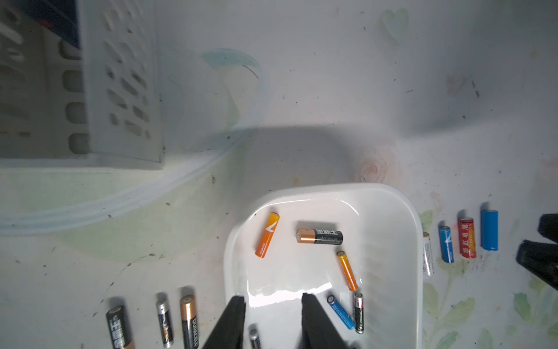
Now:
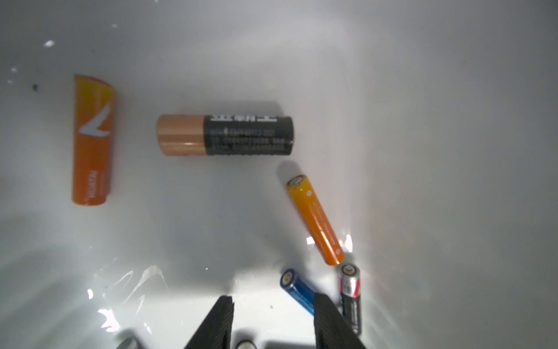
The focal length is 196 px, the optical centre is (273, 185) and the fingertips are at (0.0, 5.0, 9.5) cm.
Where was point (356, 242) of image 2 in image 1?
[363, 282]
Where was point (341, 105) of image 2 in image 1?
[358, 227]
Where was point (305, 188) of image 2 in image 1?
[344, 256]
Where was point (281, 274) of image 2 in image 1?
[329, 296]
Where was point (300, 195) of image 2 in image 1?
[342, 260]
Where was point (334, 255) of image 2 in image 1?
[354, 286]
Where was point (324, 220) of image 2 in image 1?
[351, 271]
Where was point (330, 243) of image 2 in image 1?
[352, 280]
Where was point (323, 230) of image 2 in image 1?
[350, 275]
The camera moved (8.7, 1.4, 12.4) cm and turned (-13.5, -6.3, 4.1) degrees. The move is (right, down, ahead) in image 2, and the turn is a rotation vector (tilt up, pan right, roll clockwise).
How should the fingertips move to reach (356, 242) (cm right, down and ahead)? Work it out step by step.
Match in image 1: (363, 282)
Lens distortion: small, but non-square pixels can throw off triangulation
Depth by eye ≈ 9.9 cm
Right of the camera ≈ 4.2 cm
Down from the camera ≈ 2.7 cm
From the fingertips = (right, down, depth) − fingertips = (4.2, 2.7, 9.9) − (0.0, 5.0, 9.5) = (4.2, -2.3, 0.4) cm
Would closing now pinch that exact spot? no
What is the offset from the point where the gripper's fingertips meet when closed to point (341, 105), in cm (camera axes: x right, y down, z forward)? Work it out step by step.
Match in image 1: (358, 227)
Lens distortion: small, but non-square pixels can throw off triangulation
Depth by eye ≈ 7.9 cm
Right of the camera ≈ 2.8 cm
Down from the camera ≈ -3.0 cm
From the fingertips = (right, down, depth) − fingertips = (2.8, -3.0, 7.9) − (0.0, 5.0, 9.5) = (2.8, -8.0, -1.6) cm
Would closing now pinch that exact spot? no
